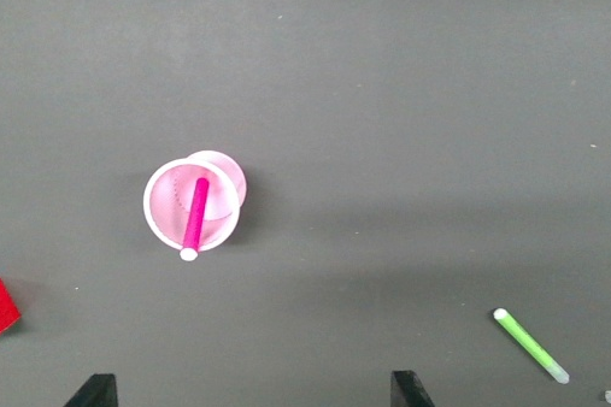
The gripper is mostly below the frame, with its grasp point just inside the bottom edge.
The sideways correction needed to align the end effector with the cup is twelve centimetres left.
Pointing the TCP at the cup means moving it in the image up.
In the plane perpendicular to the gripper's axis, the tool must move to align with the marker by eight centimetres left and five centimetres up.
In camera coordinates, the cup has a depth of forty-eight centimetres.
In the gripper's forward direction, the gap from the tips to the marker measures twenty-nine centimetres.
